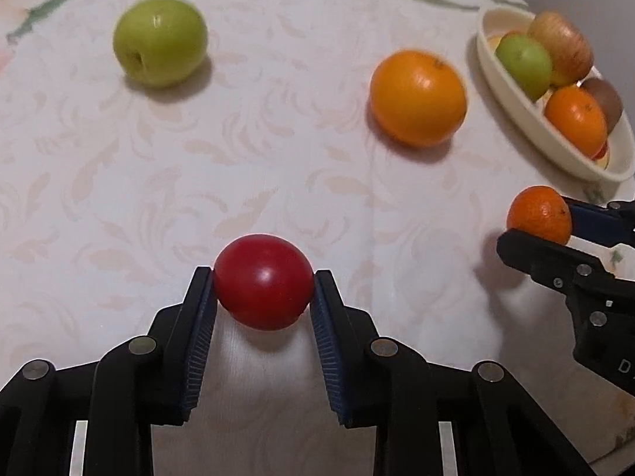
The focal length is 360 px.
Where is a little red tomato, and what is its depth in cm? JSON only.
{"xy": [261, 274], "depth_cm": 10.2}
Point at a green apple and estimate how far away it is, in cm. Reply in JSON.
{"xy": [160, 36], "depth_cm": 17.1}
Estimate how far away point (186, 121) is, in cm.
19.5
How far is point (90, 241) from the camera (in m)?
0.156
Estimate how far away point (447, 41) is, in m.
0.264
